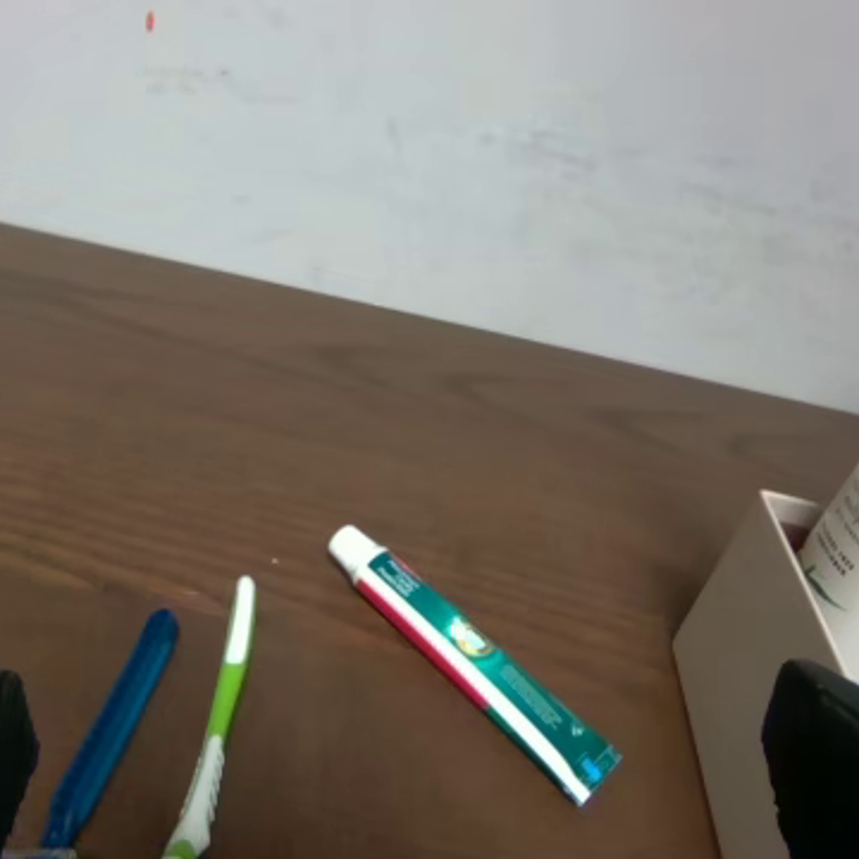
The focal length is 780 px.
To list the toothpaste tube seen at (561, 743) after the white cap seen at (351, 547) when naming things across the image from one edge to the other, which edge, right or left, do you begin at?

left

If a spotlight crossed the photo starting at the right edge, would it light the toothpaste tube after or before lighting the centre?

before

